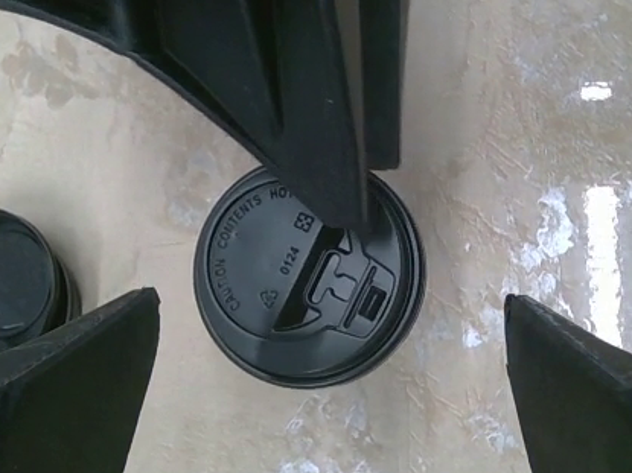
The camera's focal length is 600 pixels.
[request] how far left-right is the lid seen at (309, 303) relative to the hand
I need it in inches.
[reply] left 0.4 inches
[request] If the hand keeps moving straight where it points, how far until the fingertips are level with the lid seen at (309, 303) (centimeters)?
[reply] 3.8 centimeters
